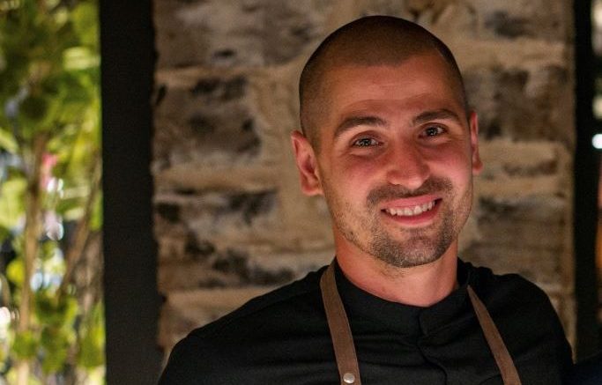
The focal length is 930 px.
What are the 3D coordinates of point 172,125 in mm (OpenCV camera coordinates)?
(-296, -154, 2133)

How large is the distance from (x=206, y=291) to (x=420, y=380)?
2.40ft

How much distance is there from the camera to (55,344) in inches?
100

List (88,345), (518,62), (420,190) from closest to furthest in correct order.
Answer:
(420,190)
(518,62)
(88,345)

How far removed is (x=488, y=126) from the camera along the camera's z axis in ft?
6.90

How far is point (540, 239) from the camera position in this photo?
83.0 inches

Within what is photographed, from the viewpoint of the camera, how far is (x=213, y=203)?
2131 millimetres

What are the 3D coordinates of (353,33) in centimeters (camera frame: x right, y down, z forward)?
(9, -29, 168)

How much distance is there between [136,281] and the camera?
2.15 meters

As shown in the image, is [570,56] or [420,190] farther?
[570,56]

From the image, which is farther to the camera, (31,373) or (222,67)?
(31,373)

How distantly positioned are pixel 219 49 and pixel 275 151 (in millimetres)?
270

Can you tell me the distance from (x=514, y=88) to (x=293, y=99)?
0.50m

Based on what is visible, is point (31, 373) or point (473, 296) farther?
point (31, 373)

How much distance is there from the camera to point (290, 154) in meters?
2.12

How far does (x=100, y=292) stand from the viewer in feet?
9.36

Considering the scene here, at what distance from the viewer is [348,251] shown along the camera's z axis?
170cm

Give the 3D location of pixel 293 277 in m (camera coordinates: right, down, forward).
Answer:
(-0.02, 0.20, 2.14)

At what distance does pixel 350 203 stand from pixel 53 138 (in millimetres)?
1374

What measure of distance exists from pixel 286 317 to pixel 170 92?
733 mm

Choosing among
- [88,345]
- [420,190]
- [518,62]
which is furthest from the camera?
[88,345]

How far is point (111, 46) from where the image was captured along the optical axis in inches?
84.7

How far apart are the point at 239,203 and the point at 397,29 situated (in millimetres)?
636
